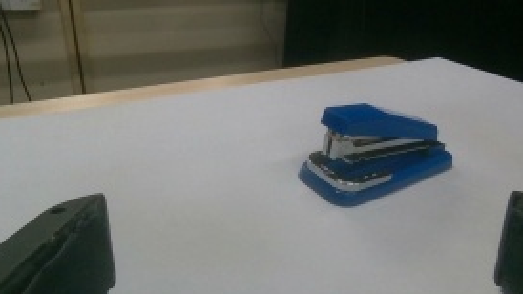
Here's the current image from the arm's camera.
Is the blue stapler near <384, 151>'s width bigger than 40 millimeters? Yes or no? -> yes
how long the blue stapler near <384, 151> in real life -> 110 millimeters
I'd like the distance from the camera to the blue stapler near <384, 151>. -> 314 millimeters
